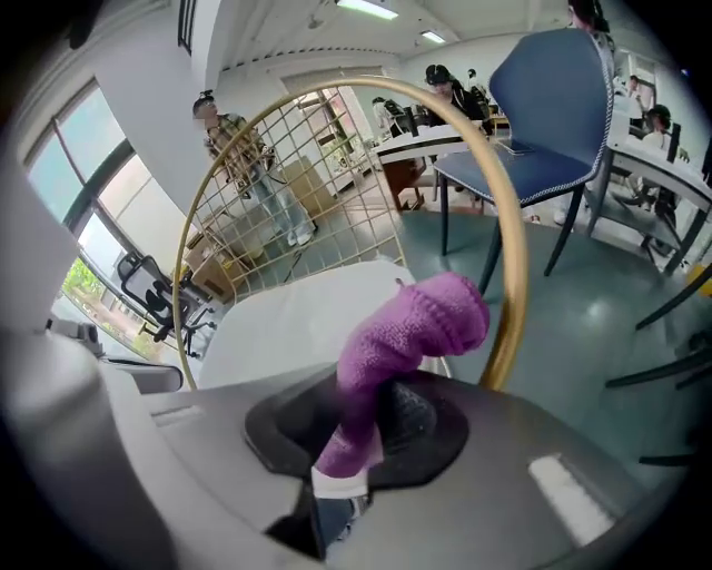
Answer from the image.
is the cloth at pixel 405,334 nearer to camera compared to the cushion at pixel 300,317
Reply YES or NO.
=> YES.
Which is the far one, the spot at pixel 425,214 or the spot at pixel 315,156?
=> The spot at pixel 315,156.
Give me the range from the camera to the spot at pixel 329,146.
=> 2786 mm.
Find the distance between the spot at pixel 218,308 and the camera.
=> 1637 mm.
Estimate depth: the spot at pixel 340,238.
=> 1298 mm.
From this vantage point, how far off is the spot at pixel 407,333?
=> 69 mm.
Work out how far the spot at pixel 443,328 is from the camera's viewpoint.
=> 70 mm.
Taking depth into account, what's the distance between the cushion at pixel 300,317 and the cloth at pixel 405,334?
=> 210 mm.
